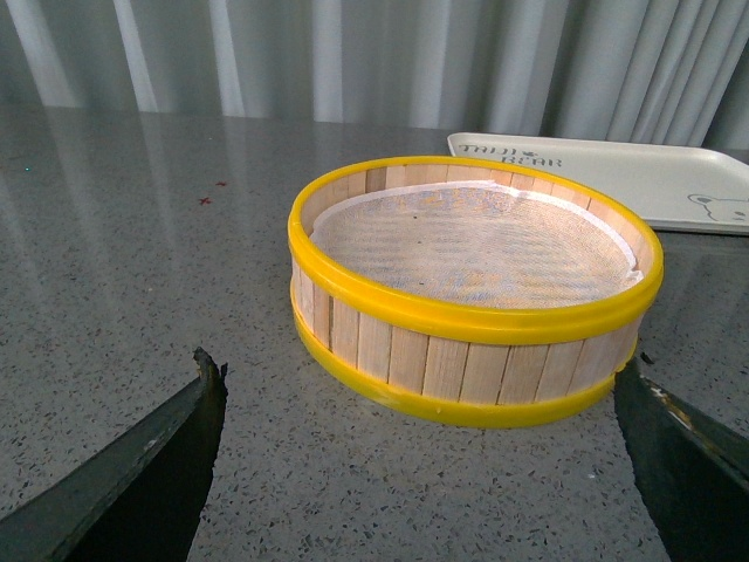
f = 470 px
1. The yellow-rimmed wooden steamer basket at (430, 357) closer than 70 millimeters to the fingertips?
No.
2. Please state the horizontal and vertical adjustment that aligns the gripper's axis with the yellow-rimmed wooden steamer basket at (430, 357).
17 millimeters to the right; 63 millimeters down.
